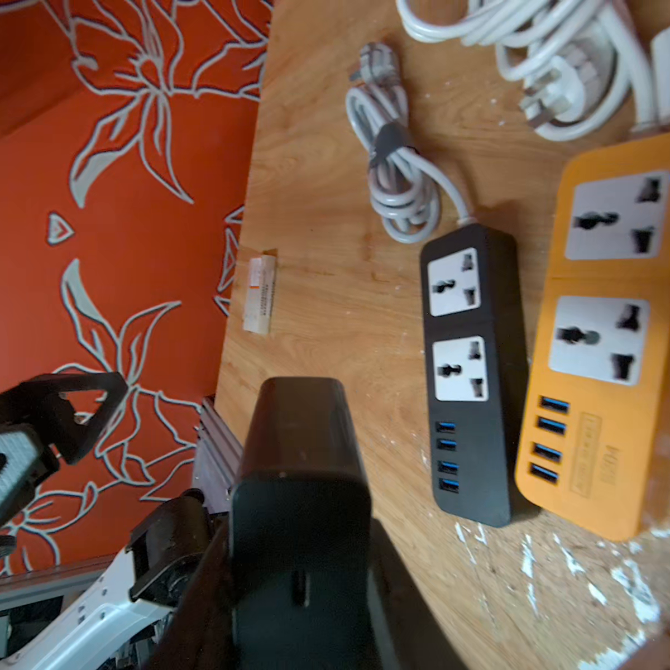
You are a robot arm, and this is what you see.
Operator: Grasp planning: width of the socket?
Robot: 1.2in
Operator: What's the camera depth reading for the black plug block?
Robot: 2.8in
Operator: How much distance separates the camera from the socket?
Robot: 8.6in
